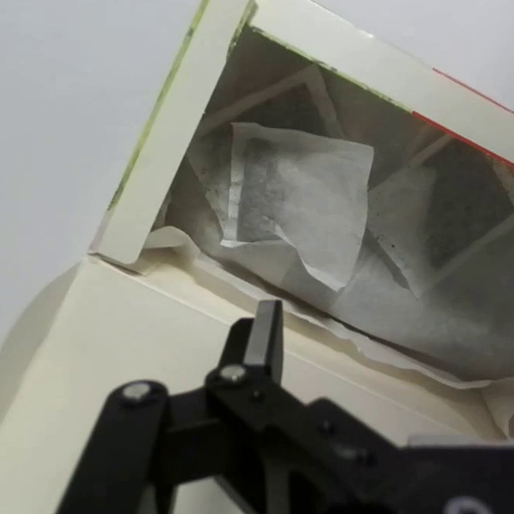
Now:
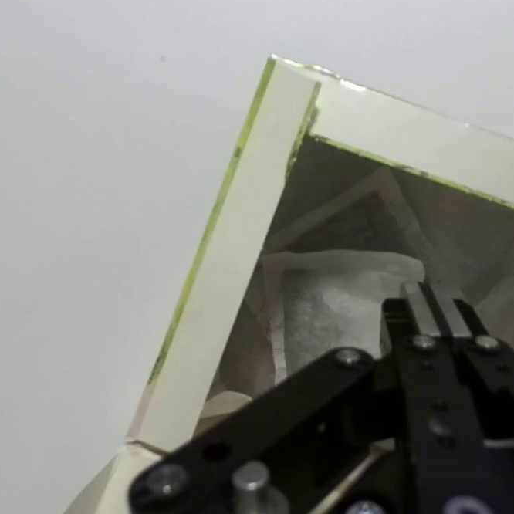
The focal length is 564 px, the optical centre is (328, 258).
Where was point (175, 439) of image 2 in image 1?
[126, 256]
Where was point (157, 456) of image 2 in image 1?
[112, 267]
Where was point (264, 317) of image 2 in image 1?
[203, 178]
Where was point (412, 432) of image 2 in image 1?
on the gripper
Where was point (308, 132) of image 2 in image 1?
[247, 23]
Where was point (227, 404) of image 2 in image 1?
[169, 239]
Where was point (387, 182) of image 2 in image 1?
[315, 77]
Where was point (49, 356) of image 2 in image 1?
[11, 199]
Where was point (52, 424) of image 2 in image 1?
[11, 258]
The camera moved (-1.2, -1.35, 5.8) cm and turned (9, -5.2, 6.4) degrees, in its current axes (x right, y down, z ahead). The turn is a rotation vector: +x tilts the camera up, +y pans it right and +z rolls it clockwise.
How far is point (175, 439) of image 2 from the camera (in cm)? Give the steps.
Same point in image 1: (126, 256)
Lens distortion: small
With the camera's turn undone = (126, 256) rotated by (-9, 5.2, -6.4) degrees = (186, 364)
Parallax in y = 364 - 439 = -75 px
Pixels from centre = 364 - 258 = 106 px
Depth = (focal length × move down - pixels from centre × move ahead) / parallax = (564 × (-1.35) - 106 × 5.8) / (-75) = (-761.4 - 614.8) / (-75) = -1376.2 / (-75) = 18.3 cm
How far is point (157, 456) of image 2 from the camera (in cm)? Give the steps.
Same point in image 1: (112, 267)
Lens distortion: small
With the camera's turn undone = (112, 267) rotated by (-9, 5.2, -6.4) degrees = (173, 376)
Parallax in y = 376 - 456 = -80 px
Pixels from centre = 376 - 258 = 118 px
Depth = (focal length × move down - pixels from centre × move ahead) / parallax = (564 × (-1.35) - 118 × 5.8) / (-80) = (-761.4 - 684.4) / (-80) = -1445.8 / (-80) = 18.1 cm
